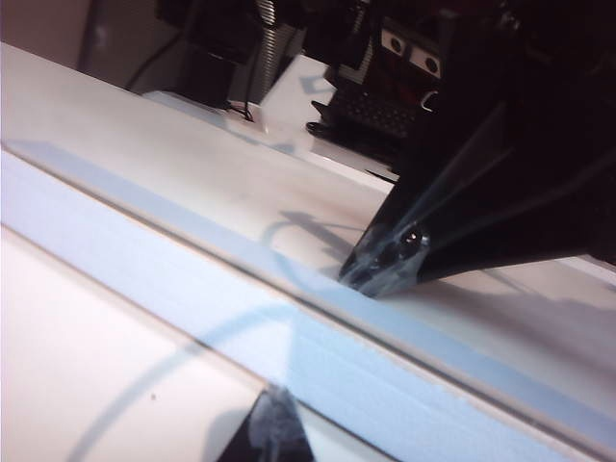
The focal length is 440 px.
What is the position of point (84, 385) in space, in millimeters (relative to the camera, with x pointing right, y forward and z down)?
(-56, 107, 38)

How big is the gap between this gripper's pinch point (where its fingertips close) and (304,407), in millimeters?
11

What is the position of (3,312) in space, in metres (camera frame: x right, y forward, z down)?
(-0.081, 0.115, 0.022)

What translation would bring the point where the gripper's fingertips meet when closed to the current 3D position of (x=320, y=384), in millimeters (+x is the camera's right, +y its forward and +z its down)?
(11, 6, -1)

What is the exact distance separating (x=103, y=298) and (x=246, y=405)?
0.049 meters

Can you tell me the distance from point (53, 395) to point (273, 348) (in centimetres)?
5.4

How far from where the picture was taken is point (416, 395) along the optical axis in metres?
0.097

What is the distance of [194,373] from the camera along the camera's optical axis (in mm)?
108

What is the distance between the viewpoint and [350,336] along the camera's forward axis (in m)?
0.101

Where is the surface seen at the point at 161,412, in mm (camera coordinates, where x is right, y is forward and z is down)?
(-36, 104, 43)

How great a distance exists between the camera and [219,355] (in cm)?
10.9

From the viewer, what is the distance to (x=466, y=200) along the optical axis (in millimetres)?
101

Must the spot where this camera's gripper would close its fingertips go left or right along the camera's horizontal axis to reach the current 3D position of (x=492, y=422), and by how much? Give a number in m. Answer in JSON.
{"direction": "right", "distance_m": 0.047}

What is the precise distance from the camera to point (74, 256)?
0.120m

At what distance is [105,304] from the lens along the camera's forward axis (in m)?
0.117

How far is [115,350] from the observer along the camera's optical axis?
0.111 metres

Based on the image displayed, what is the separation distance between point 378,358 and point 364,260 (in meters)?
0.024

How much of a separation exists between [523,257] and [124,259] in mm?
98

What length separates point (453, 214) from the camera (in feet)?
0.336

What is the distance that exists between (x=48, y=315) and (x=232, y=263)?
0.168 feet

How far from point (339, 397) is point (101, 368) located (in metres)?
0.059
